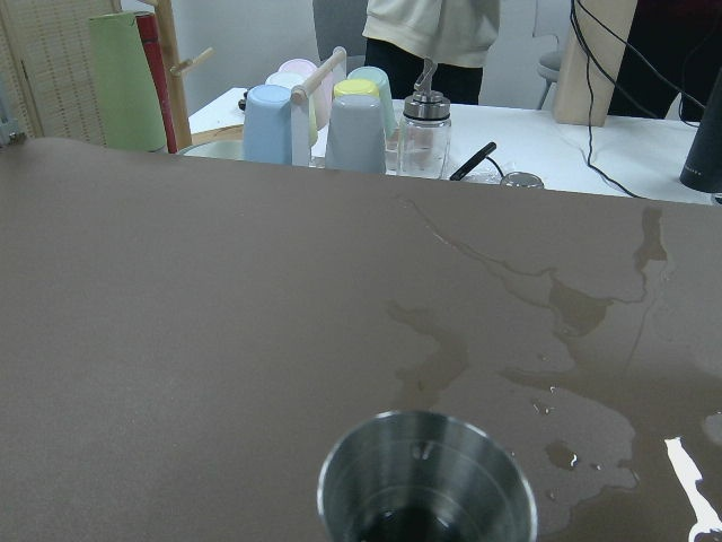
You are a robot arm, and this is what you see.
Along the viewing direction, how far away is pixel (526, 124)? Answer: I'd say 105.5 centimetres.
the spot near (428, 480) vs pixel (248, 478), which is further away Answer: Probably pixel (248, 478).
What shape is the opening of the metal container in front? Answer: The opening of the metal container is round.
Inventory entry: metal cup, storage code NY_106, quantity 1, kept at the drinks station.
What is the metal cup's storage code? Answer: The metal cup's storage code is NY_106.
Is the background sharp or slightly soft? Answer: Slightly soft
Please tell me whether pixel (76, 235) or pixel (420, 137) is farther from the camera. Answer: That would be pixel (420, 137).
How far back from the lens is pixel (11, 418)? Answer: That's 27.0 centimetres.
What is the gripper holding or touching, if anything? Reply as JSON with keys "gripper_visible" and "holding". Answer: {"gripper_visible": false, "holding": null}
